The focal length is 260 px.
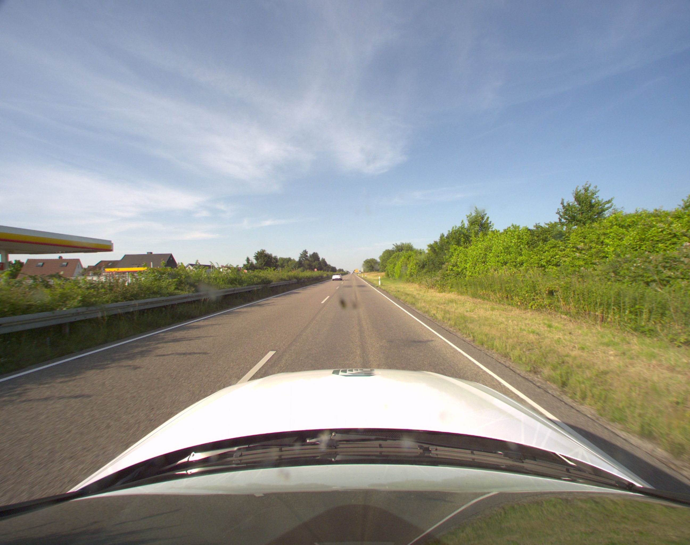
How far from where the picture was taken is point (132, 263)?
215 ft

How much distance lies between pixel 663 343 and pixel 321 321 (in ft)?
26.4

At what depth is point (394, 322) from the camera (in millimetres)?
7846

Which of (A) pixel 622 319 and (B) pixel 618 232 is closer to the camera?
(A) pixel 622 319

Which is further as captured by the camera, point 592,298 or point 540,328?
point 592,298

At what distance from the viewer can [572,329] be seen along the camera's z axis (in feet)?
22.6

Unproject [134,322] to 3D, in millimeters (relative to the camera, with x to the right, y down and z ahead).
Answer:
(-6113, 1444, 7333)

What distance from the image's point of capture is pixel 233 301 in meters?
13.3

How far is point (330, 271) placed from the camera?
78.5 m

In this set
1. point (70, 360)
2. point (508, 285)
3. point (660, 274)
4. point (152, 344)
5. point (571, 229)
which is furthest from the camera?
point (571, 229)

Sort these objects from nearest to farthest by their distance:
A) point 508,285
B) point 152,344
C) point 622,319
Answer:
1. point 152,344
2. point 622,319
3. point 508,285

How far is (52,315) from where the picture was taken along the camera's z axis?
546 cm

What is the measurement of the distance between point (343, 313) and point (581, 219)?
51.1 feet

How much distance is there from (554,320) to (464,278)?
10944 mm

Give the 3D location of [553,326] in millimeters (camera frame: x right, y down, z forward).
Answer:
(5419, 1472, 6883)

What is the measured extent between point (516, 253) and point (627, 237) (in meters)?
4.92

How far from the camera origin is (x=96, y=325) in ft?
22.2

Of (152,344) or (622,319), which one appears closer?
(152,344)

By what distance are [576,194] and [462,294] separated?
9143 millimetres

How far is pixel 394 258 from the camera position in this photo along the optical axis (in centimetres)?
4394

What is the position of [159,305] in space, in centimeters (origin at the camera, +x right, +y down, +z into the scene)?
(-627, 113, 848)

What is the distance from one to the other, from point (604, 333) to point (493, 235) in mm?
14333

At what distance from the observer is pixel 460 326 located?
710 centimetres
